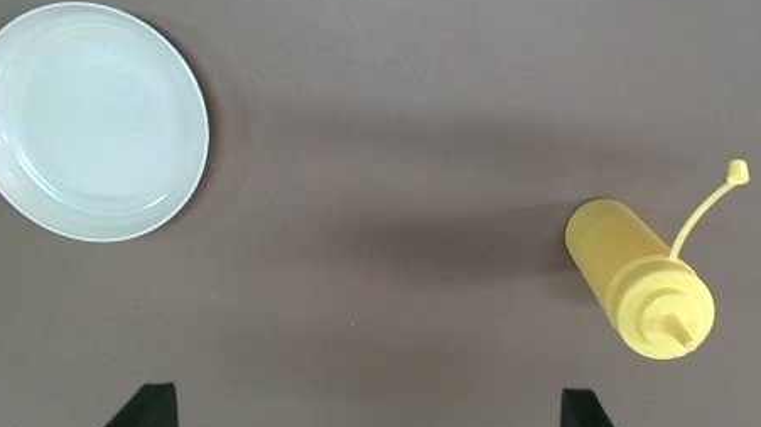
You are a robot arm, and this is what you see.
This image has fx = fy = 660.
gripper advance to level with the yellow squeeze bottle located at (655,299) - 15.8 cm.
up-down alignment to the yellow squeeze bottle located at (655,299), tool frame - 2.5 cm down.
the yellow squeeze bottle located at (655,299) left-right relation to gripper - Right.
